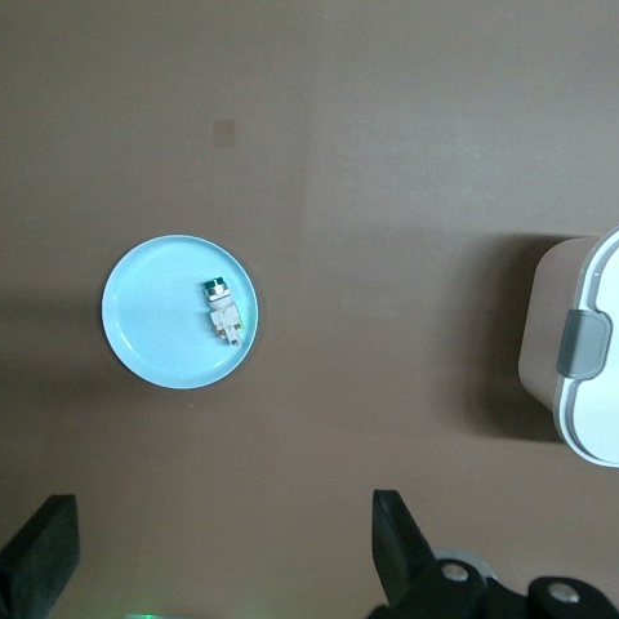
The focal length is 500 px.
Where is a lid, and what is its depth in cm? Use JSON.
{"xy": [611, 393], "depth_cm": 46.2}
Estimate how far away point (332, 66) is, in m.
0.552
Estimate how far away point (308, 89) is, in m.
0.557
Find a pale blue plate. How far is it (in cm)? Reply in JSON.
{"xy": [159, 329], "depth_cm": 60.5}
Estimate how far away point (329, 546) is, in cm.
66.2
